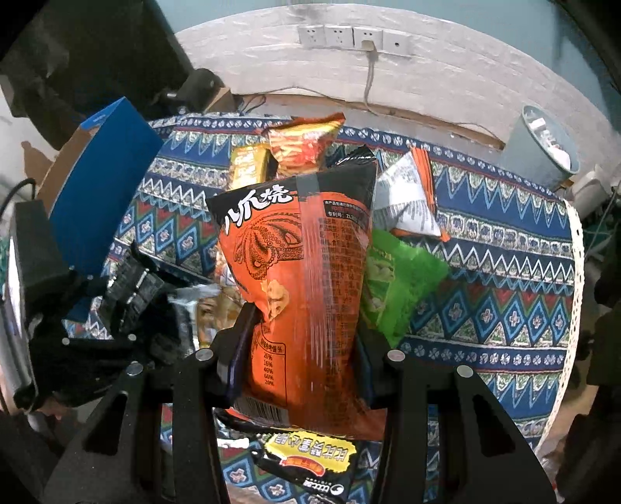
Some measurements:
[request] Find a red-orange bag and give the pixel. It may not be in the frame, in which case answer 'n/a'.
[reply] (303, 143)
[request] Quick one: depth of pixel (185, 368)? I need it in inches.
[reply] 2.6 inches.
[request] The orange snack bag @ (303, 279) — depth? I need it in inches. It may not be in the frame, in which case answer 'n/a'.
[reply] 3.6 inches.
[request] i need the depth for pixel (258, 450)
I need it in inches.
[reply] 6.0 inches.
